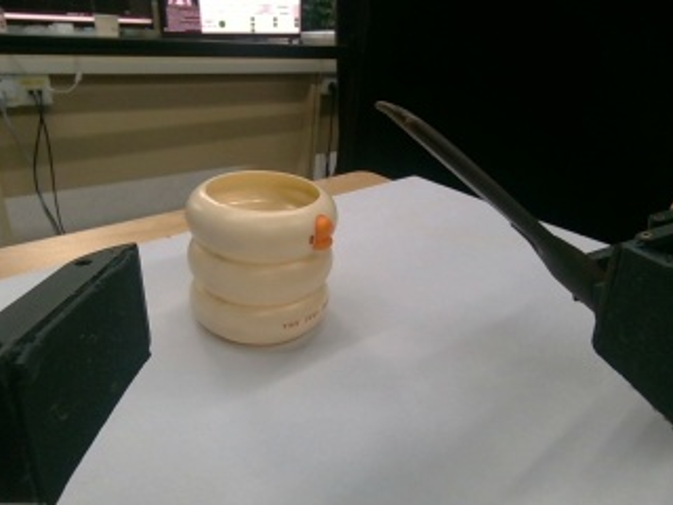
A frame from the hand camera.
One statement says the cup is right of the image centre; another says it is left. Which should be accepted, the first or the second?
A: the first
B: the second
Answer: B: the second
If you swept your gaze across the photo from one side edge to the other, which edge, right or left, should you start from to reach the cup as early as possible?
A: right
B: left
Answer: B: left
